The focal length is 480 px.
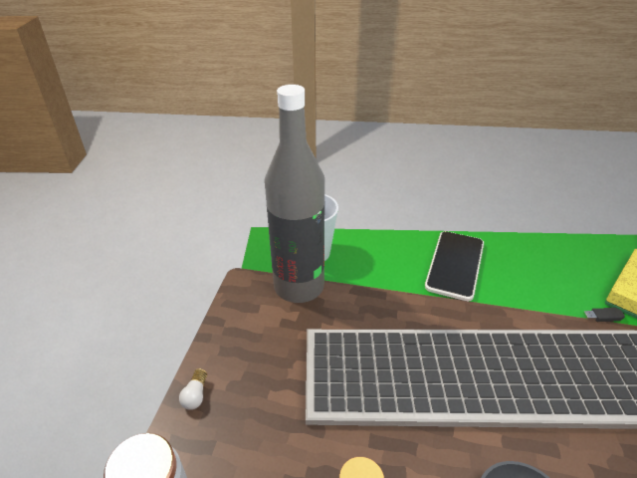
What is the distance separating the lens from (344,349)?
610 mm

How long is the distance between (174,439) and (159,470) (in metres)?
0.13

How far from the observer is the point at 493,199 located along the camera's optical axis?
223.8cm

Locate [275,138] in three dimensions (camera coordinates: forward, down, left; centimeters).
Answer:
(270.6, -56.3, 24.4)

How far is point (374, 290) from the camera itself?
0.71 metres

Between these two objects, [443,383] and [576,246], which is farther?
[576,246]

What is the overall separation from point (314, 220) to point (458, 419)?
28.3cm

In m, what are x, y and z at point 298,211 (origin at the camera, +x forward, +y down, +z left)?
(0.590, -0.034, 0.025)

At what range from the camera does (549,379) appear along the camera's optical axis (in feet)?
1.89

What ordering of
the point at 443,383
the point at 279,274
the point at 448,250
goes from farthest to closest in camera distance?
the point at 448,250, the point at 279,274, the point at 443,383

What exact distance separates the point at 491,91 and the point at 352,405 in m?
2.50

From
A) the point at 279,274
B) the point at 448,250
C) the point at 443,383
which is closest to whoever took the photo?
the point at 443,383

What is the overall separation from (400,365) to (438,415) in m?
0.07

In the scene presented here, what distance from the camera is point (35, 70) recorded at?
2116 millimetres

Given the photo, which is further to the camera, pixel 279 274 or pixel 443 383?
pixel 279 274

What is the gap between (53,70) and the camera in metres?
2.25

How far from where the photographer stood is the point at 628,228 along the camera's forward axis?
2072 millimetres

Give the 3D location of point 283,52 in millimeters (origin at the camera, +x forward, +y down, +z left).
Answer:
(2647, -1027, 195)

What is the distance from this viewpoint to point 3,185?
2.36 metres

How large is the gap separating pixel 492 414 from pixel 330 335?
20.7 centimetres

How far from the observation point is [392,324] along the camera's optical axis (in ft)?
2.18

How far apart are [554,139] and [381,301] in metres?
2.38
